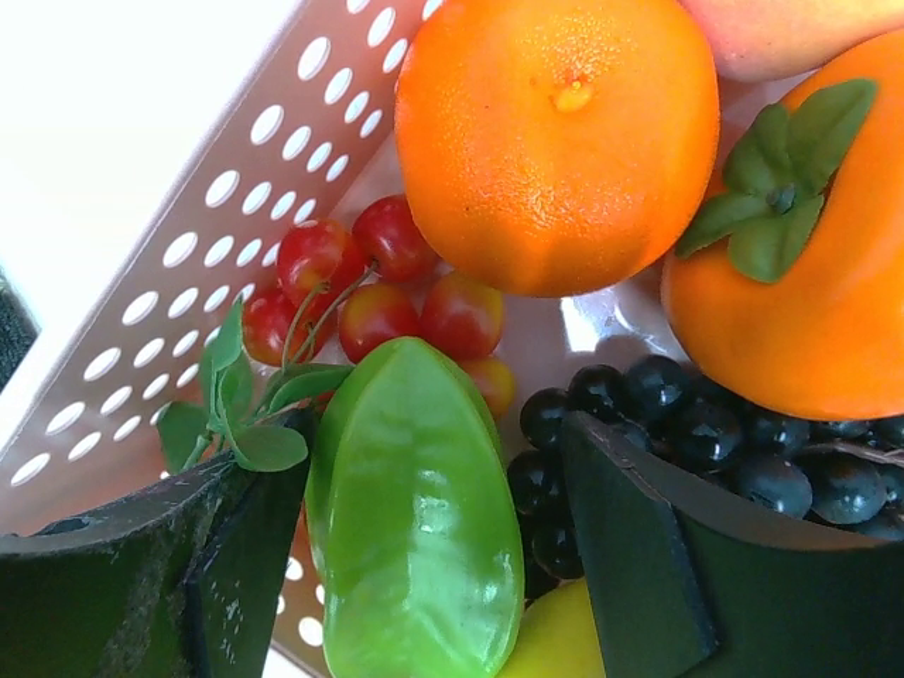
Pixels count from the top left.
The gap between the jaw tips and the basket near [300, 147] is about 8 centimetres.
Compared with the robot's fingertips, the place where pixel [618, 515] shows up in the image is lower.
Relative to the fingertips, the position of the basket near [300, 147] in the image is higher.
